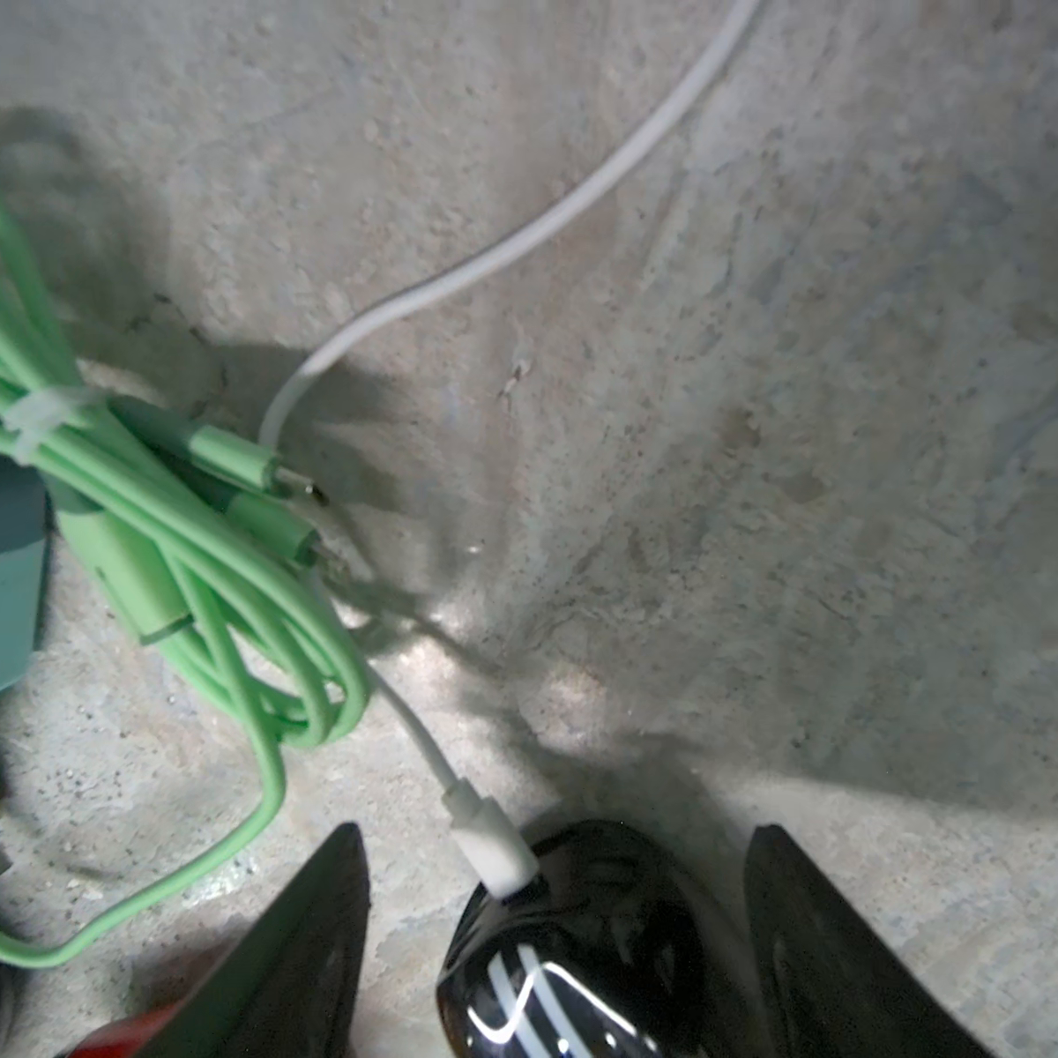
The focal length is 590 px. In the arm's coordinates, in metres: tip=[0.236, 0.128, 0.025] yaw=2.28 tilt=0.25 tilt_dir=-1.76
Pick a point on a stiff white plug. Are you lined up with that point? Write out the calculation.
Stiff white plug: at (491, 848)
Spot straight below the gripper: (571, 758)
Offset right in the image ≈ -0.012 m
Offset up in the image ≈ -0.007 m
Image right, in the arm's axes = (cos(yaw), sin(yaw)) = (cos(2.28), sin(2.28)) = (-0.651, 0.759)
Image up, in the arm's axes = (-sin(yaw), cos(yaw)) = (-0.759, -0.651)
Move = offset right * image right + offset up * image up = -0.012 * (-0.651, 0.759) + (-0.007) * (-0.759, -0.651) = (0.013, -0.005) m
Goal = tip + move = (0.236, 0.128) + (0.013, -0.005) = (0.249, 0.123) m
Distance to move = sqrt(0.013^2 + (-0.005)^2) = 0.014 m
Lined up (within 0.02 m)? 0.014 < 0.02, so yes
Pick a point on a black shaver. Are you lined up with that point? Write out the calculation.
Black shaver: at (566, 954)
Spot straight below the gripper: (571, 758)
Offset right in the image ≈ 0.004 m
Offset up in the image ≈ -0.014 m
Image right, in the arm's axes = (cos(yaw), sin(yaw)) = (cos(2.28), sin(2.28)) = (-0.651, 0.759)
Image up, in the arm's axes = (-sin(yaw), cos(yaw)) = (-0.759, -0.651)
Move = offset right * image right + offset up * image up = 0.004 * (-0.651, 0.759) + (-0.014) * (-0.759, -0.651) = (0.008, 0.012) m
Goal = tip + move = (0.236, 0.128) + (0.008, 0.012) = (0.244, 0.140) m
Distance to move = sqrt(0.008^2 + 0.012^2) = 0.014 m
Lined up (within 0.02 m)? 0.014 < 0.02, so yes
